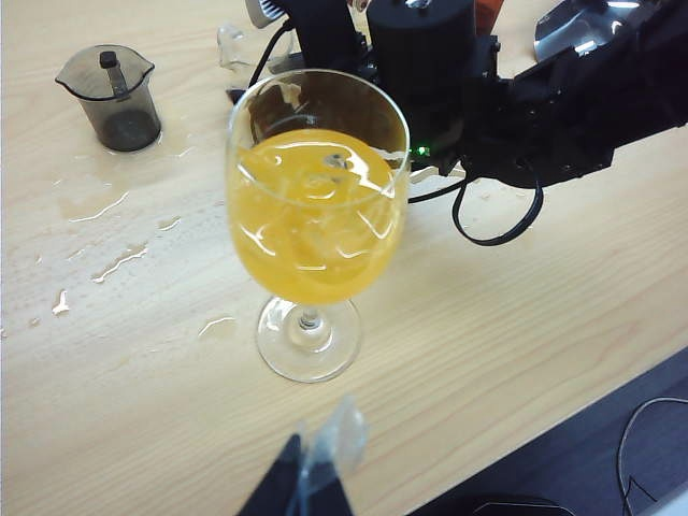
gripper-frame up/down to the goblet at x=317, y=215 (centimeters; count down as positive): -1
forward gap from the jaw tips along the tool axis to the goblet at x=317, y=215 (centimeters): 9
